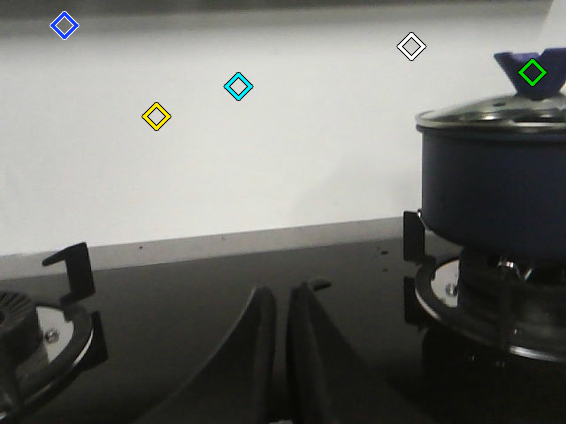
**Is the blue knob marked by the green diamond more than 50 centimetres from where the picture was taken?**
No

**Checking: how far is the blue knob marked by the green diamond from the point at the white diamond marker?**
27.4 centimetres

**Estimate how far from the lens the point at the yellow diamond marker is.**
54.0 centimetres

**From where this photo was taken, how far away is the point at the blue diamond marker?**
50.1 centimetres

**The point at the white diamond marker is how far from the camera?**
56.4 centimetres

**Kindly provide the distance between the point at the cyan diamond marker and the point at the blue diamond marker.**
20.6 centimetres

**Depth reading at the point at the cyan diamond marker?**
54.5 centimetres

